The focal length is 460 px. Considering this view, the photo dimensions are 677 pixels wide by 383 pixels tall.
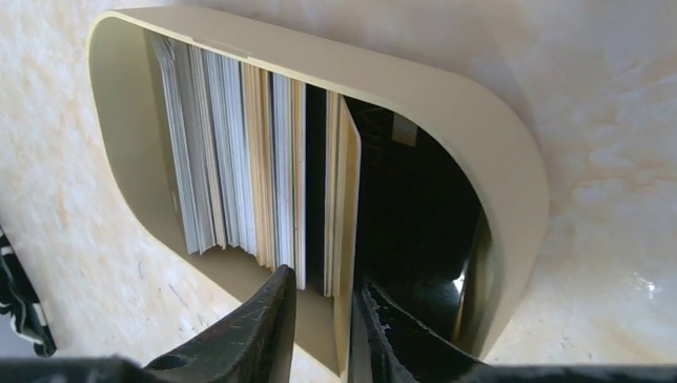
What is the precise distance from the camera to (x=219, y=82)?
16.1 centimetres

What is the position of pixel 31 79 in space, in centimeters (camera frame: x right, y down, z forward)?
(-25.0, -9.1, 36.7)

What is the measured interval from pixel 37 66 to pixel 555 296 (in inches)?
15.31

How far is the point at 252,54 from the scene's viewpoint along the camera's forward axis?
0.133m

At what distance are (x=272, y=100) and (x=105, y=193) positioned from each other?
26.2 centimetres

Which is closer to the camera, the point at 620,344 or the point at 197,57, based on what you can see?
the point at 620,344

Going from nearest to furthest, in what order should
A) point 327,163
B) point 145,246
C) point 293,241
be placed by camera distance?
point 327,163
point 293,241
point 145,246

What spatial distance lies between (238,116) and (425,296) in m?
0.090

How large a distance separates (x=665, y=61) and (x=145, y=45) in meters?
0.180

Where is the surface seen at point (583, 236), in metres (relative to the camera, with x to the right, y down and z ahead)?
(0.069, 0.013, 0.128)

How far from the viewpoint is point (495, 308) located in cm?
11.5

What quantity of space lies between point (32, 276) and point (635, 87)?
799 mm

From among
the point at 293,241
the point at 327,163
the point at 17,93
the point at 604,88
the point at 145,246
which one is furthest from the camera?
the point at 17,93

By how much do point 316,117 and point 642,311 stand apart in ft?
0.356

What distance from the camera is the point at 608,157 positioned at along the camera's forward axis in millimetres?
117

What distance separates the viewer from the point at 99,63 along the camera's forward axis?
18.9 cm

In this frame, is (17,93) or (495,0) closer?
(495,0)

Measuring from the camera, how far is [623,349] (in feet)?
0.433

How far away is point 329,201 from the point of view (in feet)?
0.490

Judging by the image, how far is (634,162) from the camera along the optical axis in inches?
4.48

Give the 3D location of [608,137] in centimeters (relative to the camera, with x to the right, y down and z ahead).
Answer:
(6.8, -1.4, 11.6)

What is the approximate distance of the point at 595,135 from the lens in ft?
0.385

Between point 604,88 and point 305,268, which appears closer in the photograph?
point 604,88
